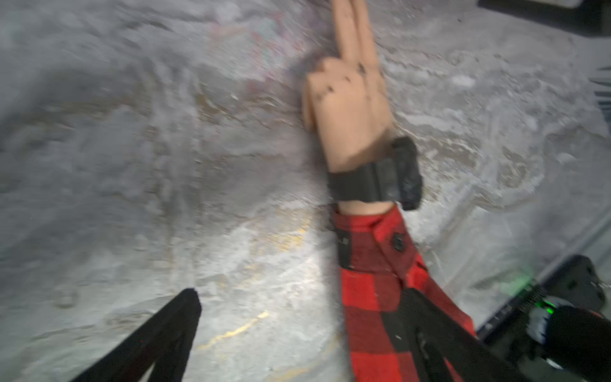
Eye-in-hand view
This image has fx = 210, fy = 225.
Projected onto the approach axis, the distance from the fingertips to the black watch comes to 7 centimeters.
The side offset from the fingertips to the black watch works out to 6 centimeters right.
